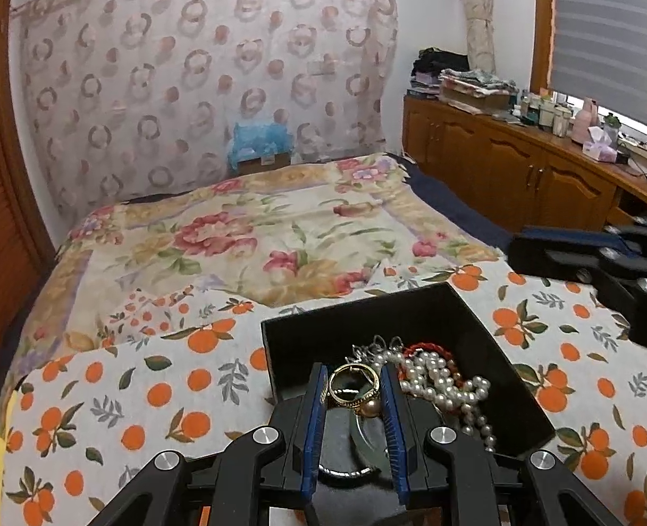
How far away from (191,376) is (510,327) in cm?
26.5

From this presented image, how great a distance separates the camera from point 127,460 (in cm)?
16.5

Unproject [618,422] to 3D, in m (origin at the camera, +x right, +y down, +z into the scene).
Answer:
(0.229, 0.120, 0.153)

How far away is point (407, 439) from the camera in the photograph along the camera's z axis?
0.07 meters

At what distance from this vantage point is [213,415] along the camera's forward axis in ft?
0.65

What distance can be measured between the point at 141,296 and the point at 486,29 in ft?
7.22

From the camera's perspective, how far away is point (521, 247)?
0.392 ft

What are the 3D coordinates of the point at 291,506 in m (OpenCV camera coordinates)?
(-0.009, 0.059, 0.063)

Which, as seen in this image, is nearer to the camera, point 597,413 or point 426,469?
point 426,469

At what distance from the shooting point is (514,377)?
14.8 cm

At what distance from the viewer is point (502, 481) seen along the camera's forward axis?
0.06m

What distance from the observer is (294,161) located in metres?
1.99

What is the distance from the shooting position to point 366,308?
20.4 cm

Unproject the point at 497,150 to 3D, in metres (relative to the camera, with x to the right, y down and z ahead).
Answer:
(0.827, -0.568, 1.359)

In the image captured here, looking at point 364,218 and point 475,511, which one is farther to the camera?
point 364,218

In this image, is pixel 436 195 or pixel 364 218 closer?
pixel 364 218

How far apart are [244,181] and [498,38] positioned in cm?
176.8

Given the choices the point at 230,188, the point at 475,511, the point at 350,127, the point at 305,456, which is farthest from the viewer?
the point at 350,127

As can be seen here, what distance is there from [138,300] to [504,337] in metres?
0.76

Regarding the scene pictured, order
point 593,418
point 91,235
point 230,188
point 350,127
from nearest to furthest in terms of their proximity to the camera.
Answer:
point 593,418 < point 91,235 < point 230,188 < point 350,127

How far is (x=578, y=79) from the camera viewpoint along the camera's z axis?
44.55 inches

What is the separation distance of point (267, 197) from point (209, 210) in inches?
8.50

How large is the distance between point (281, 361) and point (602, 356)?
0.28 meters
